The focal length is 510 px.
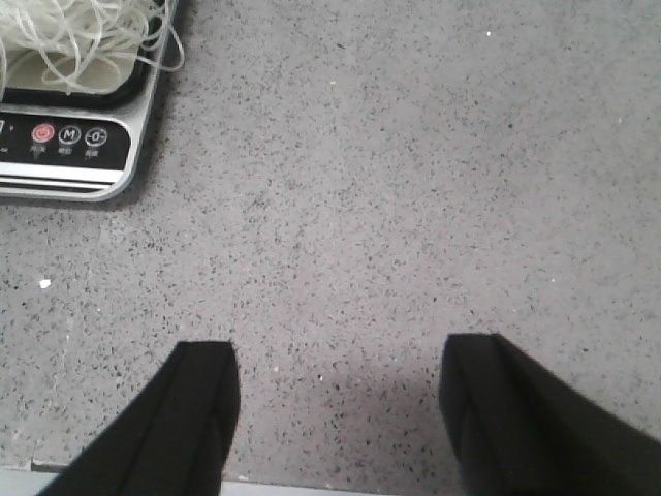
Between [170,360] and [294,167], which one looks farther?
[294,167]

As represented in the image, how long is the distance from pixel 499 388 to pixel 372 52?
1.032 ft

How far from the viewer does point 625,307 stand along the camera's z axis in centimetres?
28.8

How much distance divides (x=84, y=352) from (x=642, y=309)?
302mm

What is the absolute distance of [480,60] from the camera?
14.40 inches

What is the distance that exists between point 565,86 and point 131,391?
1.107ft

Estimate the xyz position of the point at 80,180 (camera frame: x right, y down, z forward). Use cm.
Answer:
(-13.4, -3.0, 27.8)

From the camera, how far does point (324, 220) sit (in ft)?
0.988

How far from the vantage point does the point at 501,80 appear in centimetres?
35.9

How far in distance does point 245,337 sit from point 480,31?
0.919ft

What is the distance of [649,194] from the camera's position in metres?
0.323

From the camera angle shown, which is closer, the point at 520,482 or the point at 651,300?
the point at 520,482

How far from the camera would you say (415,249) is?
296 mm

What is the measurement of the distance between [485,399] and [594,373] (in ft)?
0.719

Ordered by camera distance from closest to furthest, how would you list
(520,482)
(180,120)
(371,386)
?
(520,482), (371,386), (180,120)

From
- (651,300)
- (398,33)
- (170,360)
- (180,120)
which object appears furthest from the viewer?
(398,33)

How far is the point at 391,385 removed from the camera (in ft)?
0.857

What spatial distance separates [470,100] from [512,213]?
0.088 meters

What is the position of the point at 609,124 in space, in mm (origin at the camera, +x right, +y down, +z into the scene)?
(191, -75, 347)

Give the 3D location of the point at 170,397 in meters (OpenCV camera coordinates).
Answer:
(-0.027, 0.028, 0.088)

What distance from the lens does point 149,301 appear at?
0.273 meters

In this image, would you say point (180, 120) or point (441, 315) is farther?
point (180, 120)

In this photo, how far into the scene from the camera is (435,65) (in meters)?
0.361
